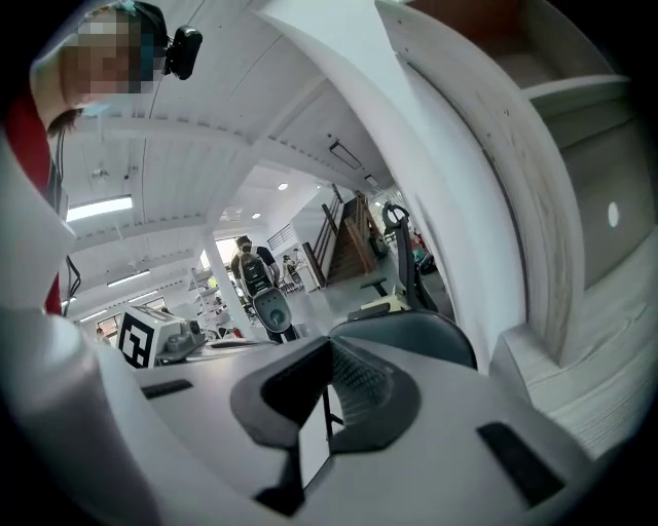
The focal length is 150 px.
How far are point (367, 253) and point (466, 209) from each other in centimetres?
288.1

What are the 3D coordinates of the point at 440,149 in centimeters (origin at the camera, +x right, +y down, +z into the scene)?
(17.7, -18.1, 18.7)

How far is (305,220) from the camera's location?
411.8cm

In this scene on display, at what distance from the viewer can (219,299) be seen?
2803mm

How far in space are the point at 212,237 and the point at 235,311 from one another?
1593 mm

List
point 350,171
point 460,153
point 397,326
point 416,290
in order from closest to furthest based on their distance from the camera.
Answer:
point 460,153 → point 397,326 → point 416,290 → point 350,171

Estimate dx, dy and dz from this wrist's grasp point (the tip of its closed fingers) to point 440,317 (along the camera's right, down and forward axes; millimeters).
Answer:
(233, 63, 165)

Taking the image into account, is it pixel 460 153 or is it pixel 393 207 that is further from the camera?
pixel 393 207

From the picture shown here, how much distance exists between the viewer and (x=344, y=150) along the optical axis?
2208mm

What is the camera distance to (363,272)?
10.670 ft

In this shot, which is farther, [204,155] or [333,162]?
[333,162]

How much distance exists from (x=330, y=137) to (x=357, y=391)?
2905mm

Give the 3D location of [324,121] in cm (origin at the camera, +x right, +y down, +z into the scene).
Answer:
(-9.0, -195.5, 173.9)

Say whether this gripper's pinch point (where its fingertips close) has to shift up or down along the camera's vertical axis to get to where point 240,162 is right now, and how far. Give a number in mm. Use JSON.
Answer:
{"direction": "up", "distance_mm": 1401}

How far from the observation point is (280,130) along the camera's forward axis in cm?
163.8

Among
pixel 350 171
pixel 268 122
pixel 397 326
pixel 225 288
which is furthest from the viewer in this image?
pixel 350 171

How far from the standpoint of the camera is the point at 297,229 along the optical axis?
3829 millimetres

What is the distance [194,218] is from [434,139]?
357.1 centimetres

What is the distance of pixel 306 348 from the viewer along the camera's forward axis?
84mm

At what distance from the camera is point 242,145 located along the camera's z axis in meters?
1.47

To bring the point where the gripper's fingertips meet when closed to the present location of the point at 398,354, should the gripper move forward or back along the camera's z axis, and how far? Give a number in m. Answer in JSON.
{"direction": "back", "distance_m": 0.035}

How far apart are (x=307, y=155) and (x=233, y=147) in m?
1.30

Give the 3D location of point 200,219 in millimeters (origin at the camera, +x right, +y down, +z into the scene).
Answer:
(-2523, -823, 2457)

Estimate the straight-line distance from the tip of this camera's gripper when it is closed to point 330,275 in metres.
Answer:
3.86

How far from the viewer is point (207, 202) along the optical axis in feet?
7.39

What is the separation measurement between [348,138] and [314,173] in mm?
863
